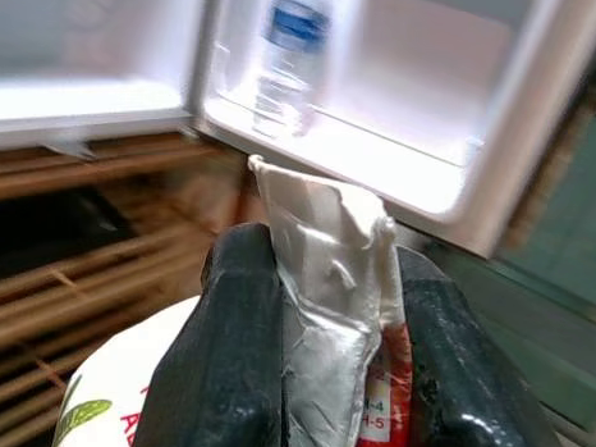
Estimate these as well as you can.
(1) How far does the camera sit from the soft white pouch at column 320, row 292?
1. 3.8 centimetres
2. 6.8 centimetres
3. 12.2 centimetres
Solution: 2
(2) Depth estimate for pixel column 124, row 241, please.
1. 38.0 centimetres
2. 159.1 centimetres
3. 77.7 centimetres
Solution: 3
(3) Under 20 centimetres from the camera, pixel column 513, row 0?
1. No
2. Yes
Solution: 1
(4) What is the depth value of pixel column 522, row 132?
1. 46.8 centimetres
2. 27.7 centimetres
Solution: 1
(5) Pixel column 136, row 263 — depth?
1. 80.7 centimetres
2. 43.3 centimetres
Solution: 1
